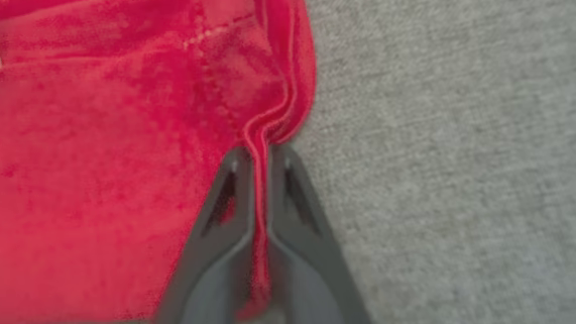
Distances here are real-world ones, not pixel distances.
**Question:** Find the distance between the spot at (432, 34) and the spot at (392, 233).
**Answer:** Estimated: 4.0 cm.

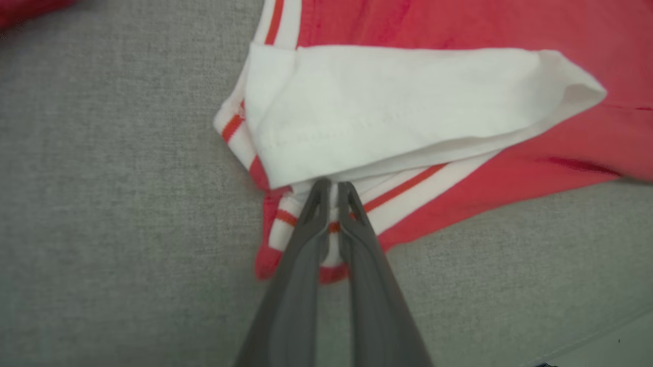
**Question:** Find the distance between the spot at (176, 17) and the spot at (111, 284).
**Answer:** Estimated: 10.2 cm.

